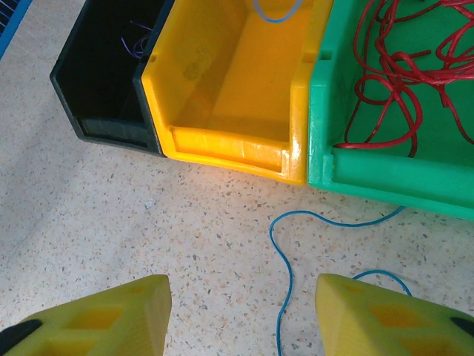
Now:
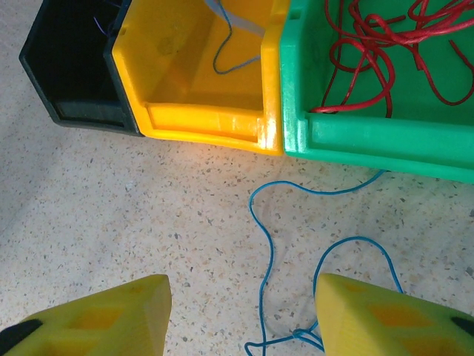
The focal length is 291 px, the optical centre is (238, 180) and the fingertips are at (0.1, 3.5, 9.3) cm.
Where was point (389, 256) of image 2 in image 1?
[411, 292]
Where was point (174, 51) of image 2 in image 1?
[199, 75]
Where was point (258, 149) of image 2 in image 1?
[281, 178]
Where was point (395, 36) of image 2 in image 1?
[423, 76]
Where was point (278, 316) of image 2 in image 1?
[295, 346]
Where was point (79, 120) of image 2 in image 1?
[103, 137]
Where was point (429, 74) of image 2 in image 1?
[456, 114]
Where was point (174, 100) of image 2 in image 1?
[197, 124]
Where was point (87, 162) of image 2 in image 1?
[107, 177]
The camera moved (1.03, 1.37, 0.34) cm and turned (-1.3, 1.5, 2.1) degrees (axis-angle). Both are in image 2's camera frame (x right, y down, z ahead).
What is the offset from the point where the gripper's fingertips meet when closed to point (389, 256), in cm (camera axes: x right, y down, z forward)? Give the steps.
In image 1: (411, 292)
Lens distortion: small
Without the rotation = (411, 292) rotated by (1.3, -1.5, -2.1) degrees = (403, 277)
Parallax in y = 277 − 256 = 21 px
Pixels from centre = 277 − 180 = 97 px
Depth = (focal length × move down − pixels from centre × move ahead) / parallax = (291 × 1.37 − 97 × 0.34) / 21 = (398.67 − 32.98) / 21 = 365.69 / 21 = 17.4 cm
Right of the camera ≈ 9.2 cm
Down from the camera ≈ 4.5 cm
Offset = (right, down, depth) − fingertips = (9.2, 4.5, 17.4) − (0.1, 3.5, 9.3) = (9.1, 1.0, 8.1) cm
Between the fingers? no
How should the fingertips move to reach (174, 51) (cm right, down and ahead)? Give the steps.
In image 1: (199, 75)
Lens distortion: small
Without the rotation = (199, 75) rotated by (1.3, -1.5, -2.1) degrees = (187, 69)
Parallax in y = 69 − 51 = 18 px
Pixels from centre = 69 − 180 = -111 px
Depth = (focal length × move down − pixels from centre × move ahead) / parallax = (291 × 1.37 − (-111) × 0.34) / 18 = (398.67 − (-37.74)) / 18 = 436.41 / 18 = 24.2 cm
Right of the camera = (x − centre x) × depth / focal length = (174 − 238) × 24.2 / 291 = -5.3 cm
Down from the camera = (y − centre y) × depth / focal length = (51 − 180) × 24.2 / 291 = -10.7 cm
Offset = (right, down, depth) − fingertips = (-5.3, -10.7, 24.2) − (0.1, 3.5, 9.3) = (-5.4, -14.2, 14.9) cm
Between the fingers? no
